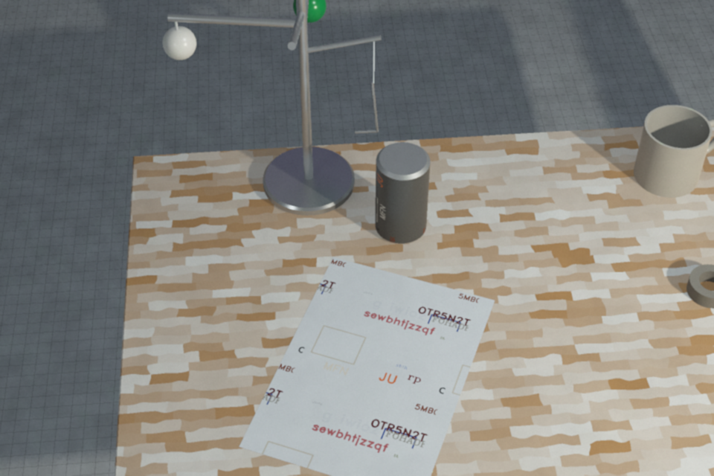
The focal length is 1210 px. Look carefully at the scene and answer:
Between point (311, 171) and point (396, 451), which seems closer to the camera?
point (396, 451)

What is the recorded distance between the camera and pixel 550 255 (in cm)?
152.5

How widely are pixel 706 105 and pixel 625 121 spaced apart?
0.688 ft

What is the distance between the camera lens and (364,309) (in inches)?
57.73

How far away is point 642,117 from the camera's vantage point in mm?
2848

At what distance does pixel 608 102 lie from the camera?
2.884 metres

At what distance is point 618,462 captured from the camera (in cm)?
132.1

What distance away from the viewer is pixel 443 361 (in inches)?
55.61

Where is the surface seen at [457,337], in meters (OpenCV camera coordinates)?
(0.119, 0.118, 1.437)

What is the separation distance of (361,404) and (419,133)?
4.948 ft

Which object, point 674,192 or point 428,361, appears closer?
point 428,361

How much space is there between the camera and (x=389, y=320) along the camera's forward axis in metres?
1.455

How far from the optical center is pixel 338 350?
1.424 metres

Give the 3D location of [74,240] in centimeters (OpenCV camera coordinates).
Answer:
(-60.2, 0.6, 258.5)

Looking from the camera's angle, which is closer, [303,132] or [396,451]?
[396,451]

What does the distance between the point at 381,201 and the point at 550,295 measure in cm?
23.6

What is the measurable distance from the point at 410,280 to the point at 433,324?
7.4cm
